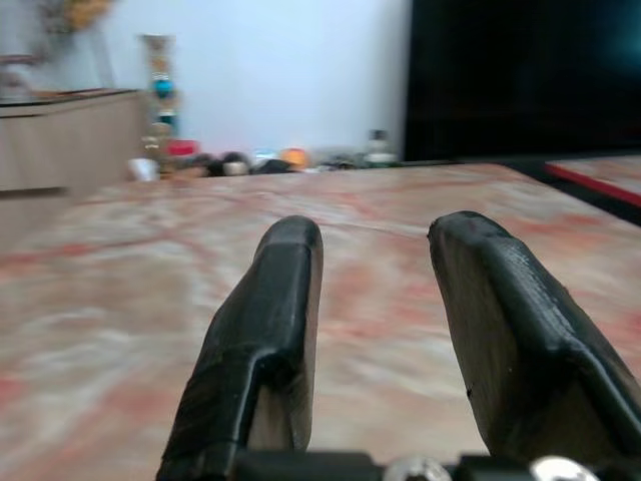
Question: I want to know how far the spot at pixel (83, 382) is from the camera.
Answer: 12.2 in

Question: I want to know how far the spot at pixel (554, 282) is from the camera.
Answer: 2.6 in

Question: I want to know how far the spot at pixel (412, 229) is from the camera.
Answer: 22.5 in

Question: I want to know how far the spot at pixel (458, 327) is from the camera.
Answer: 3.4 in

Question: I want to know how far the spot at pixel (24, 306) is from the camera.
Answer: 16.4 in

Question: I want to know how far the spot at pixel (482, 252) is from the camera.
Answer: 2.9 in

